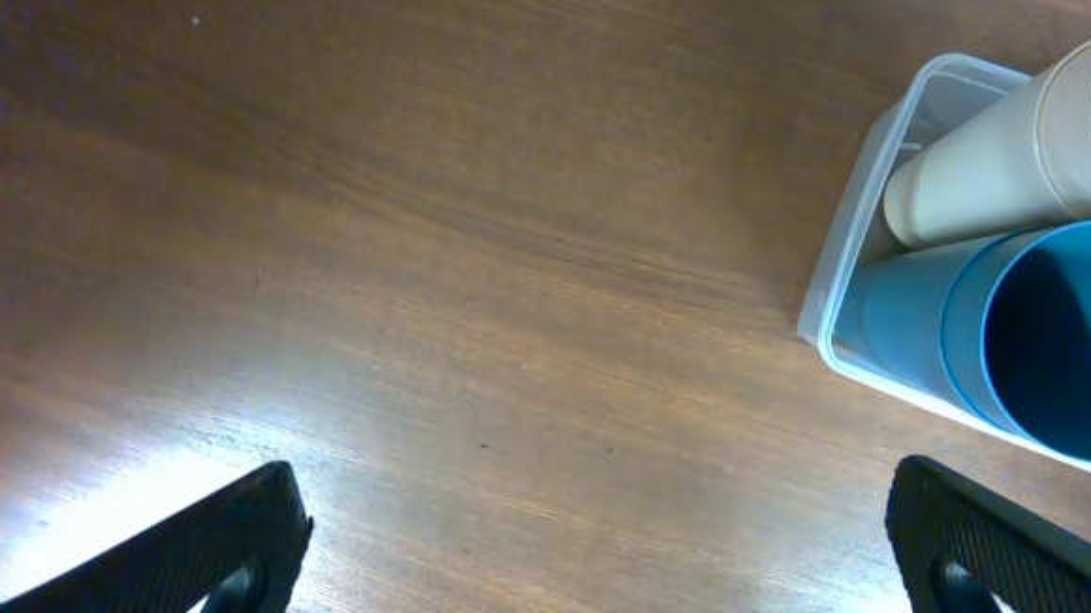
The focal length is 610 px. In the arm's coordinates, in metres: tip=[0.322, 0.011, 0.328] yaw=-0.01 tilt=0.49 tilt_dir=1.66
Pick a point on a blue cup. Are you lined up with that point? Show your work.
Blue cup: pixel (1073, 330)
Where the gripper would land: (628, 338)
Offset right in the image: about 0.213 m
Offset up in the image: about 0.015 m
Image right, in the arm's axes = (cos(yaw), sin(yaw)) = (cos(-0.01), sin(-0.01)) = (1.000, -0.010)
Image up, in the arm's axes = (-sin(yaw), cos(yaw)) = (0.010, 1.000)
Move = offset right * image right + offset up * image up = 0.213 * (1.000, -0.010) + 0.015 * (0.010, 1.000) = (0.213, 0.013) m
New position = tip + move = (0.322, 0.011) + (0.213, 0.013) = (0.535, 0.024) m
Length of the move = sqrt(0.213^2 + 0.013^2) = 0.213 m
Lined up (within 0.02 m)? 0.213 >= 0.02, so no
